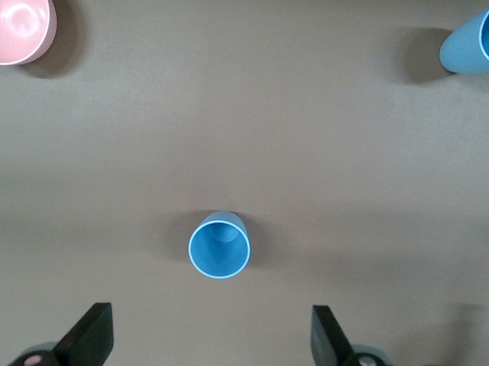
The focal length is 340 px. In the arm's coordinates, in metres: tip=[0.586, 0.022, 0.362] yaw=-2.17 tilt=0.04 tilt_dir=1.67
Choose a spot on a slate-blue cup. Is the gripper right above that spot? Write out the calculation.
Slate-blue cup: pixel (481, 46)
Spot straight below the gripper: (236, 194)
Gap right in the picture ≈ 0.287 m
Gap up in the picture ≈ 0.186 m
Picture right, in the arm's axes = (cos(yaw), sin(yaw)) = (cos(-2.17), sin(-2.17)) = (-0.564, -0.826)
Picture up, in the arm's axes = (-sin(yaw), cos(yaw)) = (0.826, -0.564)
Move = gap right × picture right + gap up × picture up = 0.287 × (-0.564, -0.826) + 0.186 × (0.826, -0.564) = (-0.008, -0.342) m
Goal = tip + move = (0.586, 0.022) + (-0.008, -0.342) = (0.578, -0.320) m
Length of the move = √((-0.008)² + (-0.342)²) = 0.342 m
Lined up (within 0.02 m)? 0.342 ≥ 0.02, so no
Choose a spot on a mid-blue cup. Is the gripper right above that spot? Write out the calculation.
Mid-blue cup: pixel (219, 245)
Spot straight below the gripper: (236, 194)
Gap right in the picture ≈ -0.027 m
Gap up in the picture ≈ -0.078 m
Picture right, in the arm's axes = (cos(yaw), sin(yaw)) = (cos(-2.17), sin(-2.17)) = (-0.564, -0.826)
Picture up, in the arm's axes = (-sin(yaw), cos(yaw)) = (0.826, -0.564)
Move = gap right × picture right + gap up × picture up = -0.027 × (-0.564, -0.826) + (-0.078) × (0.826, -0.564) = (-0.049, 0.066) m
Goal = tip + move = (0.586, 0.022) + (-0.049, 0.066) = (0.537, 0.088) m
Length of the move = √((-0.049)² + 0.066²) = 0.082 m
Lined up (within 0.02 m)? 0.082 ≥ 0.02, so no
